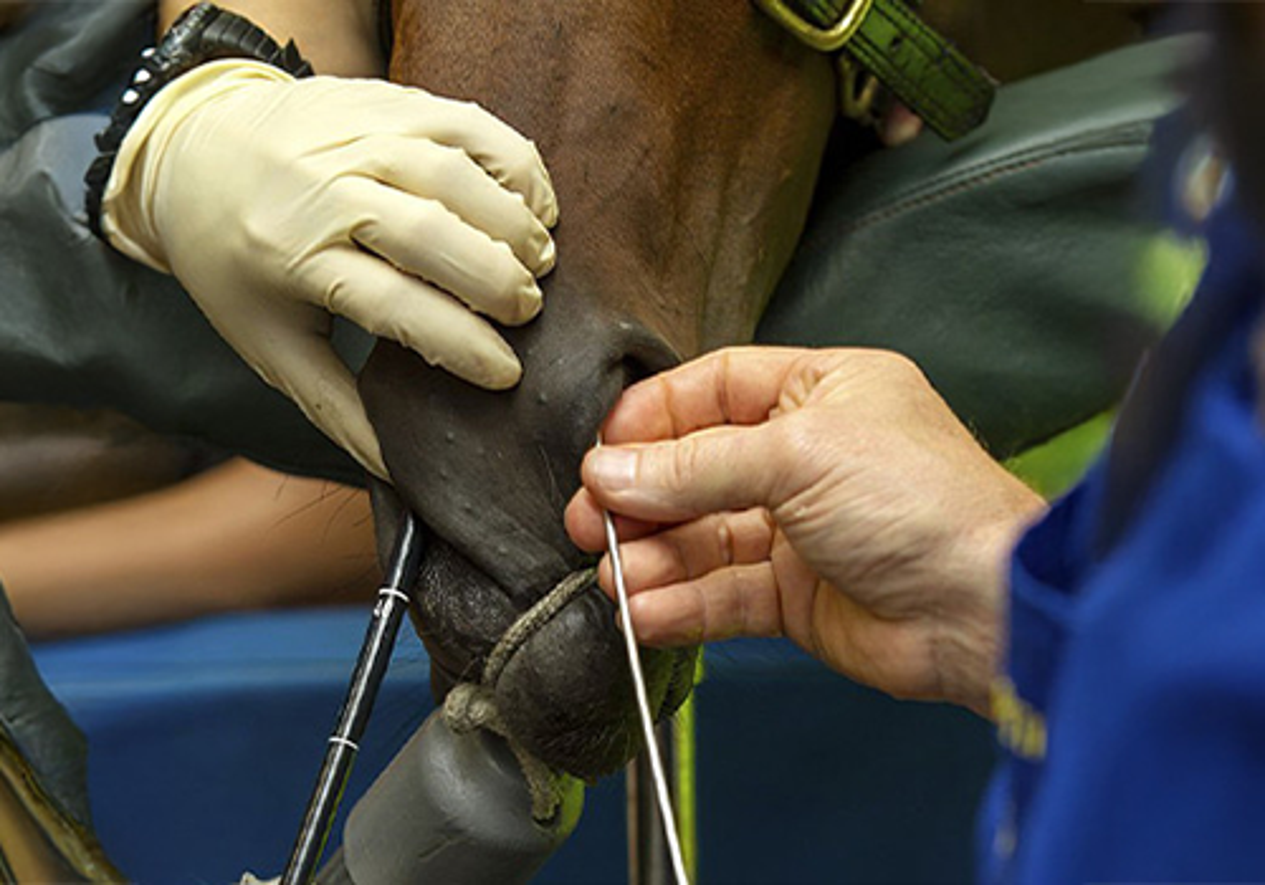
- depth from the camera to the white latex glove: 1085 mm.
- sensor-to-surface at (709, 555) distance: 1110 mm.
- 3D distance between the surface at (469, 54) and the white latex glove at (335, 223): 91 mm.
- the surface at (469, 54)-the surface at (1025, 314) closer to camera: The surface at (469, 54).
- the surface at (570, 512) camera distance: 1033 mm.
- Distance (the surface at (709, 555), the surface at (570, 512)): 96 mm.
